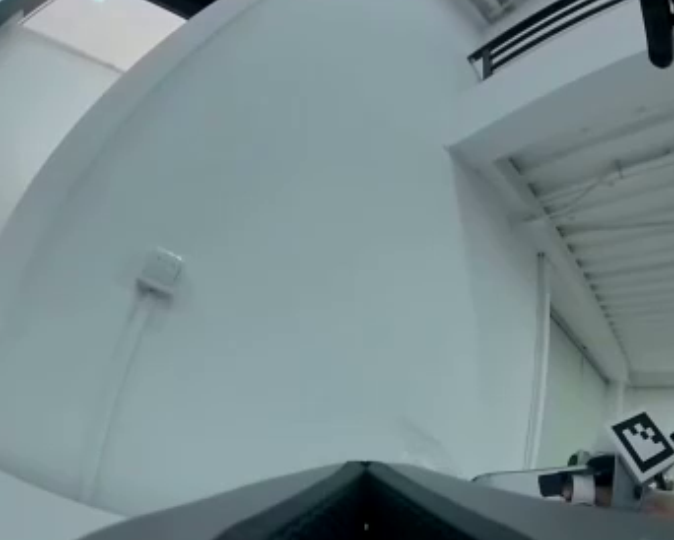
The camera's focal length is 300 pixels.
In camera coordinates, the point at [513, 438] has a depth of 1267 mm.
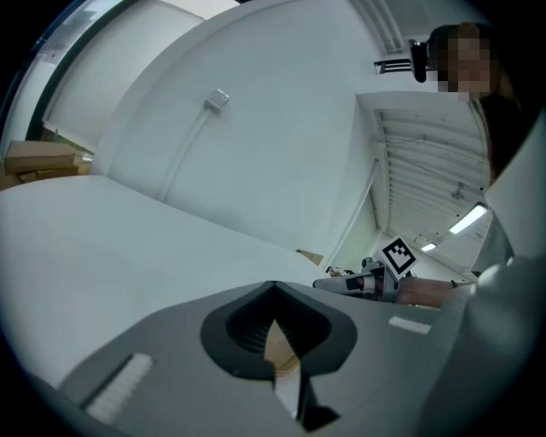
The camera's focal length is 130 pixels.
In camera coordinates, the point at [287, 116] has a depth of 659 mm.
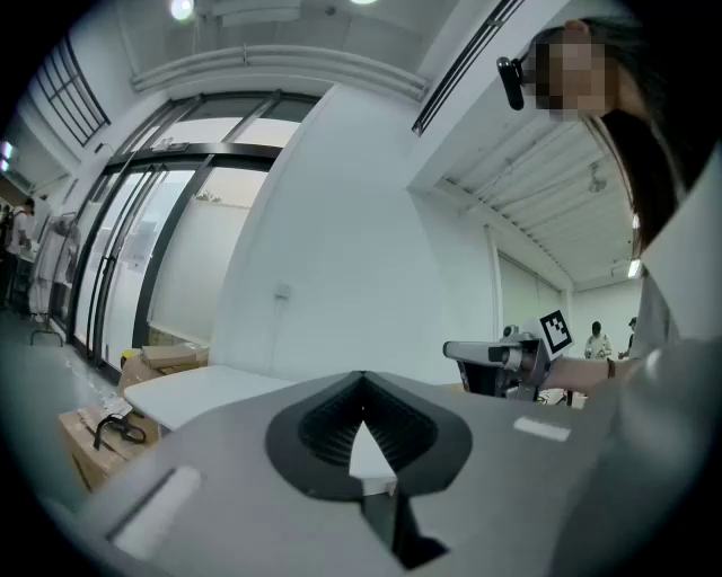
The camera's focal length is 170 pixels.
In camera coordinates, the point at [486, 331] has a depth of 1394 mm.
